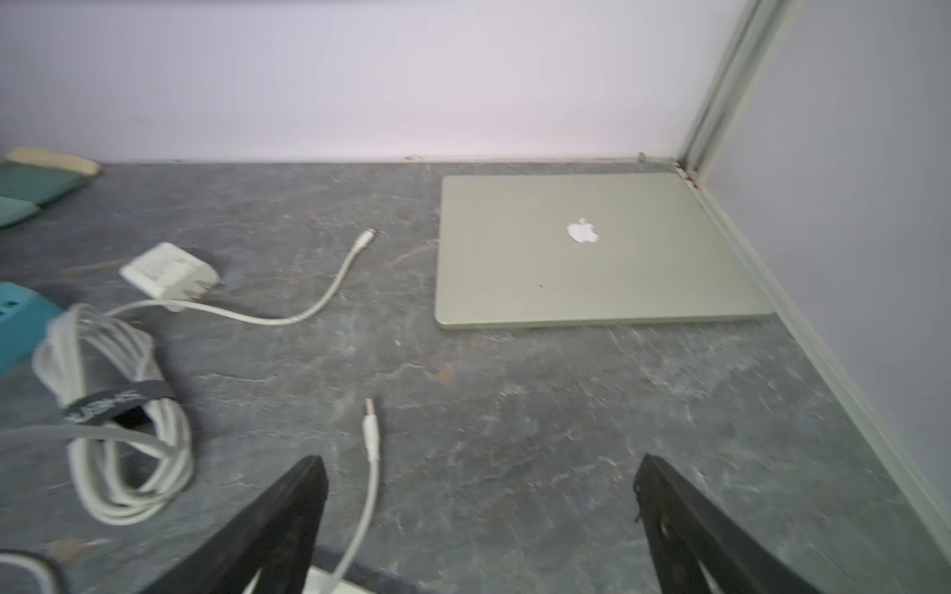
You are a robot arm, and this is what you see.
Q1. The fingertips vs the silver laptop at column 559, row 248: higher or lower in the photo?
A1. lower

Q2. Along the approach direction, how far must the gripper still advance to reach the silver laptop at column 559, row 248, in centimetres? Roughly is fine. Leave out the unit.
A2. 27

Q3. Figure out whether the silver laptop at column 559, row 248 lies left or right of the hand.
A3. right

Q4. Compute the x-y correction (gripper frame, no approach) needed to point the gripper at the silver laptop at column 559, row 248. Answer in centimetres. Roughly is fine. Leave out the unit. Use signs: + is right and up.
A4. (9, -3)

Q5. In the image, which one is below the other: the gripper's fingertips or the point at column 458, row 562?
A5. the point at column 458, row 562

